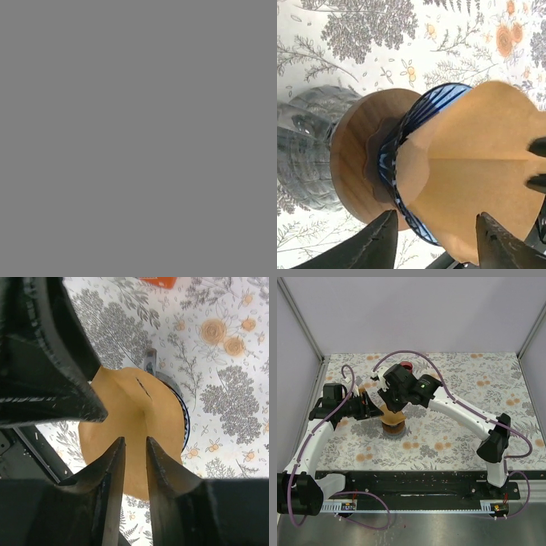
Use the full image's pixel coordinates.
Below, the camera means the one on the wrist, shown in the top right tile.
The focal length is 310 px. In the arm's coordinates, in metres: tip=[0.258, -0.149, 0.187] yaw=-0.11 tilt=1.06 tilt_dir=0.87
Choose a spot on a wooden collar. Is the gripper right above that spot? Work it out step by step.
Wooden collar: at (354, 152)
Where the gripper would land: (420, 213)
Gap right in the image ~ -0.005 m
Gap up in the image ~ 0.031 m
Image right, in the arm's axes = (cos(yaw), sin(yaw)) = (cos(-0.11), sin(-0.11)) = (0.994, -0.110)
Image up, in the arm's axes = (-sin(yaw), cos(yaw)) = (0.110, 0.994)
Move = gap right * image right + gap up * image up = -0.005 * (0.994, -0.110) + 0.031 * (0.110, 0.994) = (-0.002, 0.031) m
New position = tip + move = (0.258, -0.149) + (-0.002, 0.031) = (0.256, -0.118) m
Distance to move = sqrt((-0.002)**2 + 0.031**2) = 0.031 m
Lined up (within 0.02 m)? 0.031 >= 0.02, so no
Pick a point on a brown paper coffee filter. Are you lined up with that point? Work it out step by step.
Brown paper coffee filter: at (479, 182)
Where the gripper would land: (420, 213)
Gap right in the image ~ 0.041 m
Gap up in the image ~ 0.015 m
Image right, in the arm's axes = (cos(yaw), sin(yaw)) = (cos(-0.11), sin(-0.11)) = (0.994, -0.110)
Image up, in the arm's axes = (-sin(yaw), cos(yaw)) = (0.110, 0.994)
Move = gap right * image right + gap up * image up = 0.041 * (0.994, -0.110) + 0.015 * (0.110, 0.994) = (0.042, 0.010) m
New position = tip + move = (0.258, -0.149) + (0.042, 0.010) = (0.300, -0.139) m
Distance to move = sqrt(0.042**2 + 0.010**2) = 0.043 m
Lined up (within 0.02 m)? 0.043 >= 0.02, so no
